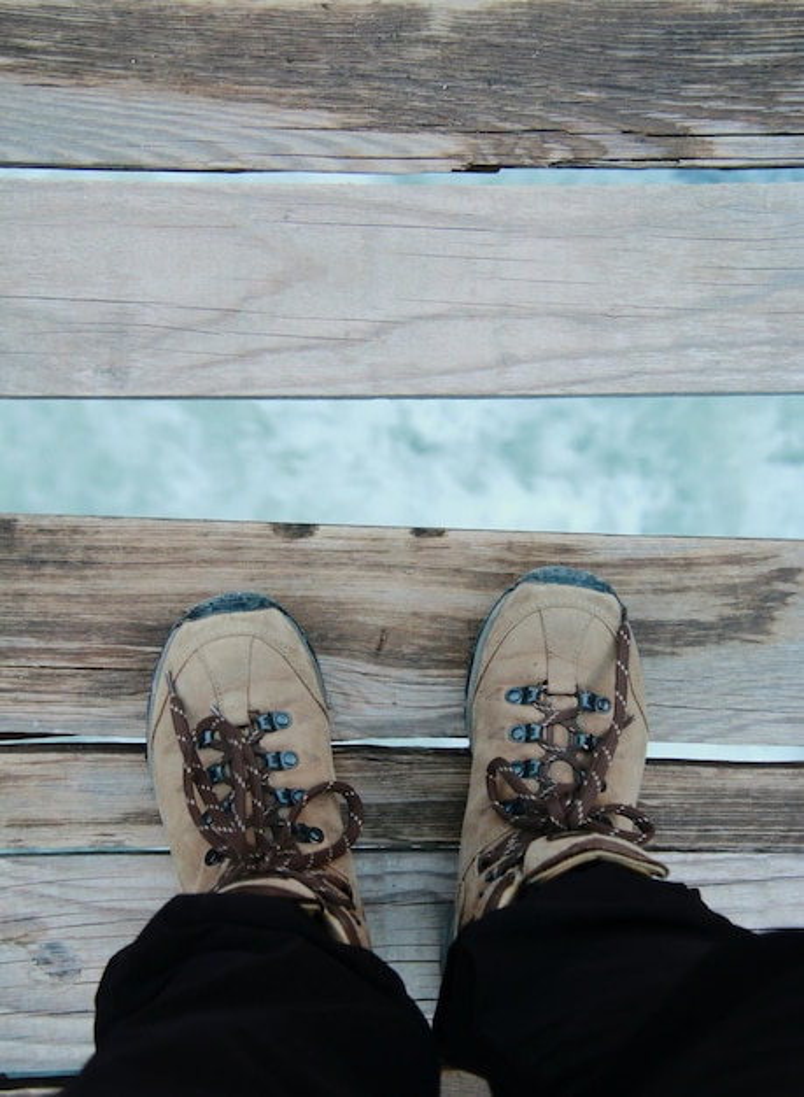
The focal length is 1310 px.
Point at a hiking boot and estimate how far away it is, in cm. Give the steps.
Pixel: (550, 740)
Endpoints: (512, 901), (571, 572)
Size in the image = sqrt((571 - 512)^2 + (901 - 572)^2) = 334 px
True size ≈ 19.7 cm
Distance = focal length * true size / size in the image = 1310 * 19.7 / 334 = 77.3 cm
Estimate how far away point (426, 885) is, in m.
0.793
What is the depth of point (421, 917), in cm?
79.3
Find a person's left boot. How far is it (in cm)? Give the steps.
Pixel: (253, 764)
Endpoints: (204, 603), (340, 940)
Size in the image = sqrt((340 - 204)^2 + (940 - 603)^2) = 363 px
True size ≈ 21.3 cm
Distance = focal length * true size / size in the image = 1310 * 21.3 / 363 = 76.9 cm
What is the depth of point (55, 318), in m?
0.767
